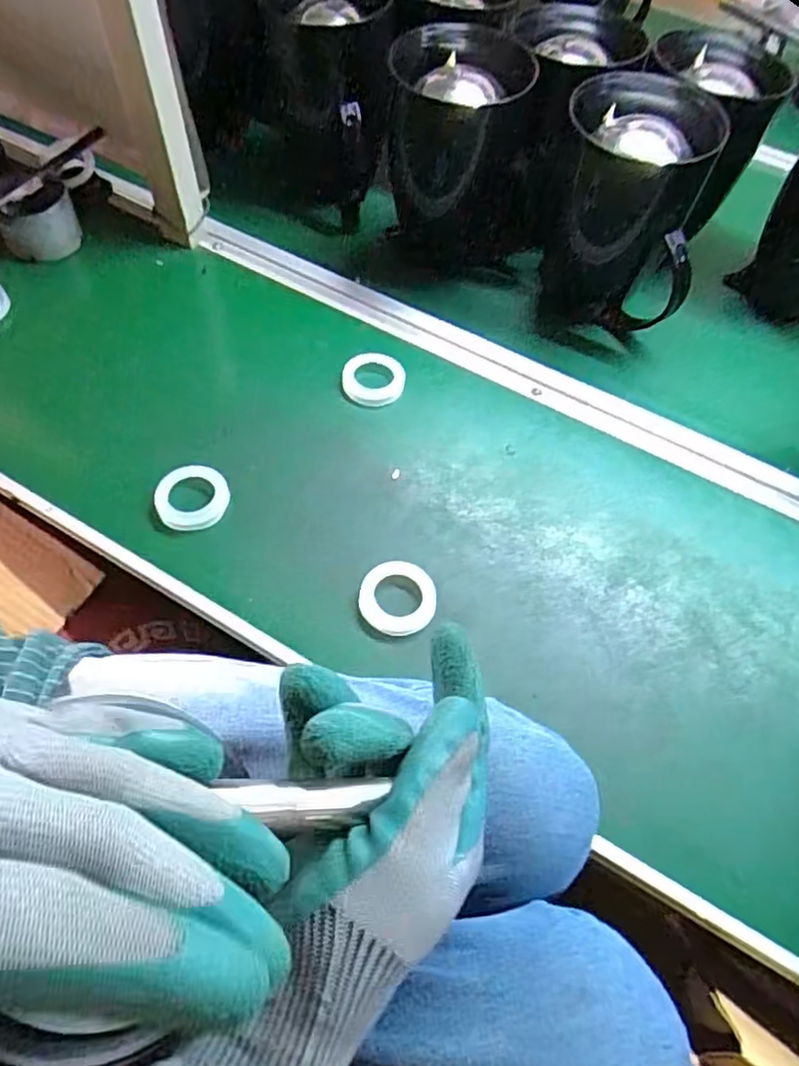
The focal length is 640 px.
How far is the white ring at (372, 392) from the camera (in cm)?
60.5
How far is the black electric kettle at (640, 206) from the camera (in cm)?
61.5
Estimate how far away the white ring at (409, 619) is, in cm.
49.6
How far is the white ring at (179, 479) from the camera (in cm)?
51.8
